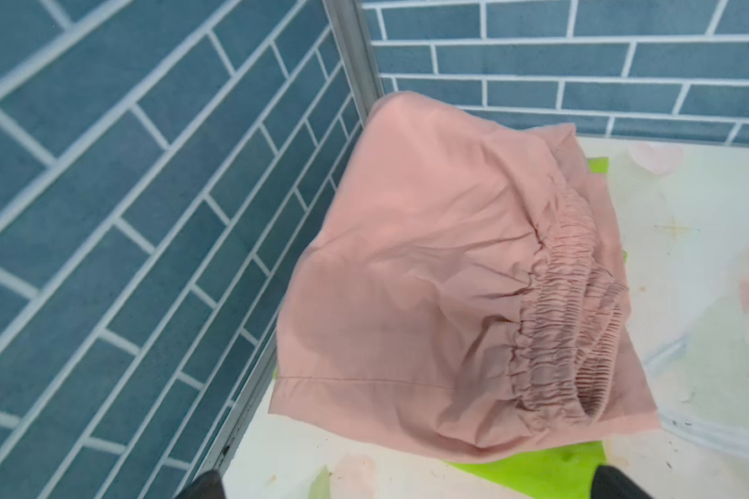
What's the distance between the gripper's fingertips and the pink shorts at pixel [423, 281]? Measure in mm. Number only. 216
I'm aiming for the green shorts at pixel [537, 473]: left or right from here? right
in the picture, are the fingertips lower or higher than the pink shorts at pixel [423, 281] lower
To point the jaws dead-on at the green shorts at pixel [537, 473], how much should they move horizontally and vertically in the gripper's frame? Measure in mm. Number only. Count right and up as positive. 97, -159
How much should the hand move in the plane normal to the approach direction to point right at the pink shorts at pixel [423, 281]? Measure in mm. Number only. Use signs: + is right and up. 16, -61
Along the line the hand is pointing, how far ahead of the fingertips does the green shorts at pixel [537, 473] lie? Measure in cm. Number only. 11.5
